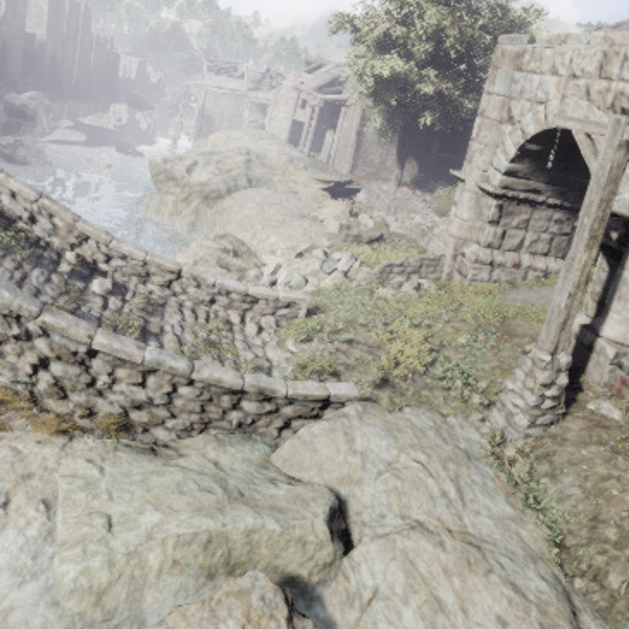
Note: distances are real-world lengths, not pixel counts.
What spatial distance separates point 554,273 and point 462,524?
9.03 meters

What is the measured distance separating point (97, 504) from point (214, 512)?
1.37 meters

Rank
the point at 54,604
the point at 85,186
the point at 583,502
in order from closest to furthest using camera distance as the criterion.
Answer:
1. the point at 54,604
2. the point at 583,502
3. the point at 85,186

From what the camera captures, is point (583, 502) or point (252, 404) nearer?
point (583, 502)

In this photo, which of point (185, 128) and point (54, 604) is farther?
point (185, 128)

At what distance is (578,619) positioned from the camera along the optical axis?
629 cm

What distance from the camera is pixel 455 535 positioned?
6934mm

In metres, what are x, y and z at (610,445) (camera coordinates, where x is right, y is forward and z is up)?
(4.30, 8.01, -1.86)

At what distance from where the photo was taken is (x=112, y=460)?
788cm

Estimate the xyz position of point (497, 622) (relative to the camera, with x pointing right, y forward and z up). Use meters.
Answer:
(1.88, 6.02, -3.06)

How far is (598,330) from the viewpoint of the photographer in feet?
30.5

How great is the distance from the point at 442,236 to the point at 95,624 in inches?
435

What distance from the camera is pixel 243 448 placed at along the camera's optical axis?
27.5 feet

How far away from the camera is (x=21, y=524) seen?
23.5ft

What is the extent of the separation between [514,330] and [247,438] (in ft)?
19.8

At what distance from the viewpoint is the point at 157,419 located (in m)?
8.56

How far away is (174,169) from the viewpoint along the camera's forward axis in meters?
23.1

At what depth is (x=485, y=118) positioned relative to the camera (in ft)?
42.9

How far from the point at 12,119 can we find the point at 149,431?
41562 mm

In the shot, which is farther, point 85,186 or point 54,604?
point 85,186

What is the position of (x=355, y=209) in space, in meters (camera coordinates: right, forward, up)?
(1.79, 23.10, 4.55)

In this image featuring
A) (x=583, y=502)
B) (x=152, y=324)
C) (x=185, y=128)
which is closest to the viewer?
(x=583, y=502)

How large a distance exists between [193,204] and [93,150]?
85.5ft
